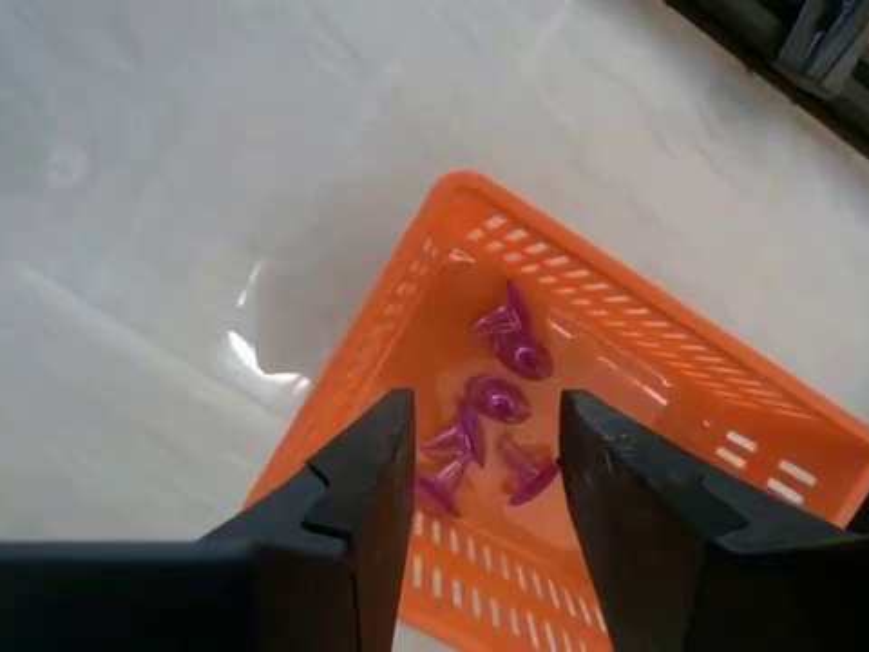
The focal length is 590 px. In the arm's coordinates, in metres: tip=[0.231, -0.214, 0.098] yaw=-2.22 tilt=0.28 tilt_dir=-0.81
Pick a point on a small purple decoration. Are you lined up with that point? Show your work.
Small purple decoration: at (498, 399)
Going straight down, the gripper lands at: (462, 352)
Error right in the image ≈ 0.013 m
Error up in the image ≈ -0.018 m
Image right, in the arm's axes = (cos(yaw), sin(yaw)) = (cos(-2.22), sin(-2.22)) = (-0.605, -0.797)
Image up, in the arm's axes = (-sin(yaw), cos(yaw)) = (0.797, -0.605)
Move = error right × image right + error up × image up = 0.013 × (-0.605, -0.797) + (-0.018) × (0.797, -0.605) = (-0.022, 0.001) m
Goal = tip + move = (0.231, -0.214) + (-0.022, 0.001) = (0.209, -0.213) m
Length of the move = √((-0.022)² + 0.001²) = 0.022 m
Lined up (within 0.02 m)? 0.022 ≥ 0.02, so no
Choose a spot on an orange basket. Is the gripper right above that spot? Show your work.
Orange basket: at (498, 591)
Going straight down, the gripper lands at: (462, 352)
Error right in the image ≈ 0.011 m
Error up in the image ≈ -0.076 m
Image right, in the arm's axes = (cos(yaw), sin(yaw)) = (cos(-2.22), sin(-2.22)) = (-0.605, -0.797)
Image up, in the arm's axes = (-sin(yaw), cos(yaw)) = (0.797, -0.605)
Move = error right × image right + error up × image up = 0.011 × (-0.605, -0.797) + (-0.076) × (0.797, -0.605) = (-0.067, 0.037) m
Goal = tip + move = (0.231, -0.214) + (-0.067, 0.037) = (0.164, -0.177) m
Length of the move = √((-0.067)² + 0.037²) = 0.077 m
Lined up (within 0.02 m)? 0.077 ≥ 0.02, so no
